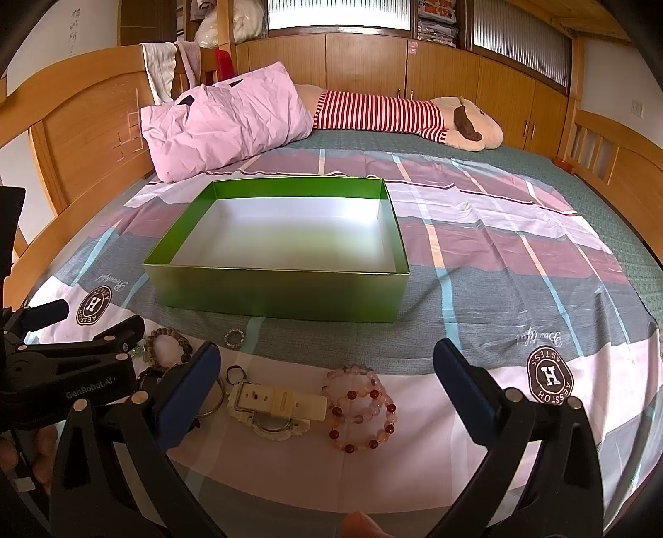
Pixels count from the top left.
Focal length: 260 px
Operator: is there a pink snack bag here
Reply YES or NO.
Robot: NO
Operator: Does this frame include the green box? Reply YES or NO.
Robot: YES
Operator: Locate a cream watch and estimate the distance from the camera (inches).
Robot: (275, 407), 5.7 inches
